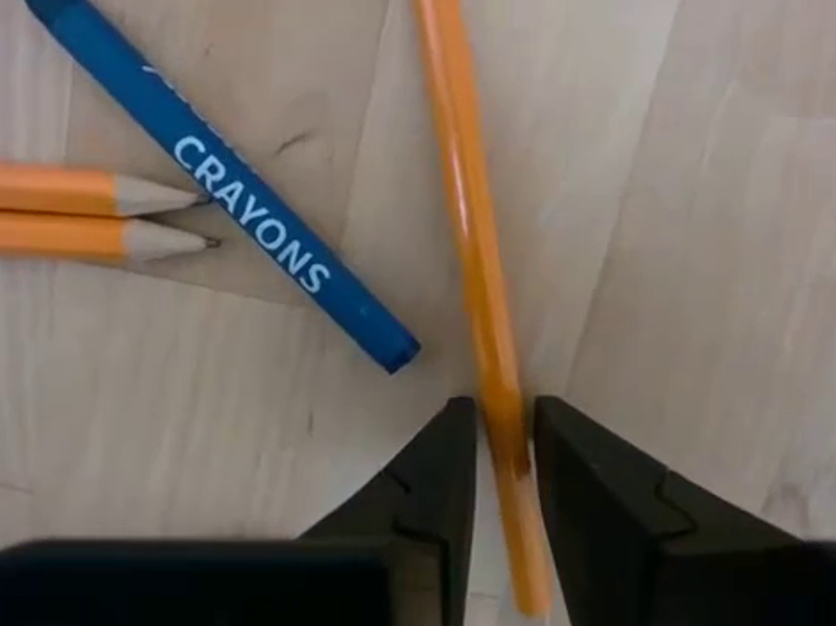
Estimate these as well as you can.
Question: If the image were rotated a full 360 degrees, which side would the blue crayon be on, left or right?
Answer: left

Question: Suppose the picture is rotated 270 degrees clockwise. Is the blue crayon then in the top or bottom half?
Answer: bottom

